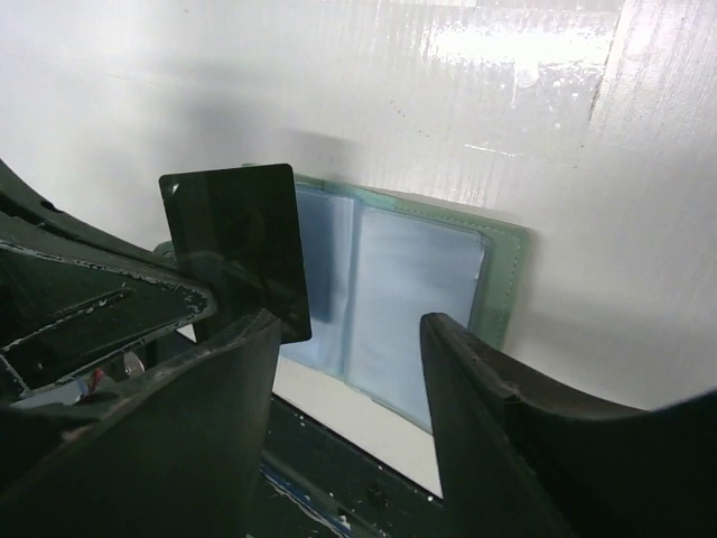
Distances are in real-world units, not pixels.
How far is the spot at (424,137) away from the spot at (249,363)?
approx. 119 millimetres
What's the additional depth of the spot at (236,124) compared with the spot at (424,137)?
approx. 59 millimetres
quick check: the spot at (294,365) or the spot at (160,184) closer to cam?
the spot at (160,184)
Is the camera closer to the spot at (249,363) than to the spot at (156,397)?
no
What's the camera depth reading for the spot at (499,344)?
approx. 182 millimetres
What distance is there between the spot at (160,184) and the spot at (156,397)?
approx. 123 millimetres
